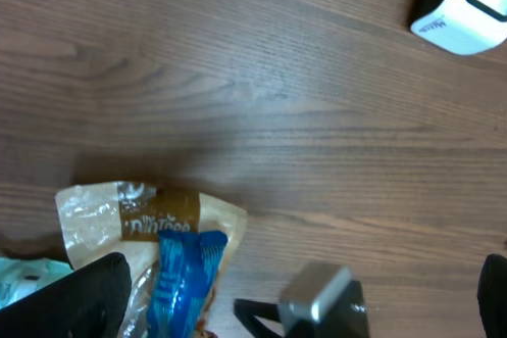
**How much do the fingers need to go left or right to get in line with the teal packet at x=15, y=277? Roughly is fine.**
Left by 9 inches.

**What is the fingertip distance to the blue packet at x=190, y=250? Roughly is fine.**
Approximately 8 inches.

**Going 9 inches along the direction the fingers point: short of the teal packet at x=15, y=277 still?**
No.

